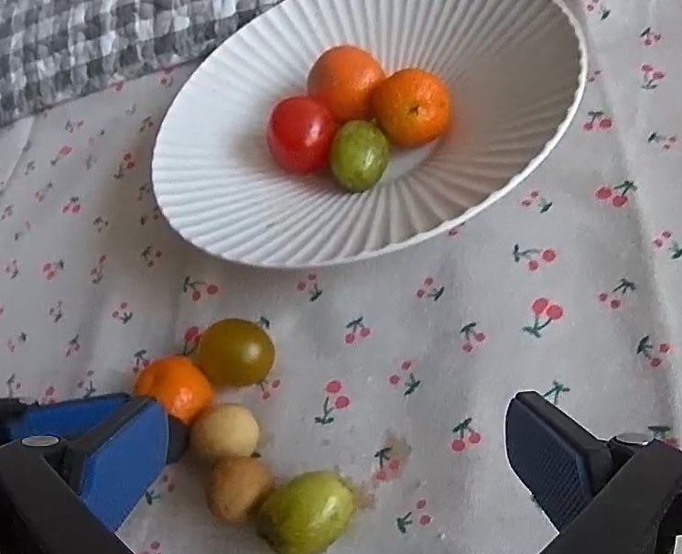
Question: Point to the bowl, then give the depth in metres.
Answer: [502, 122], 0.294 m

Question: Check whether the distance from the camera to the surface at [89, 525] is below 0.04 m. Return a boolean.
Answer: false

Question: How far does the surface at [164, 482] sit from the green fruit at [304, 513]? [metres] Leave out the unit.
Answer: 0.080

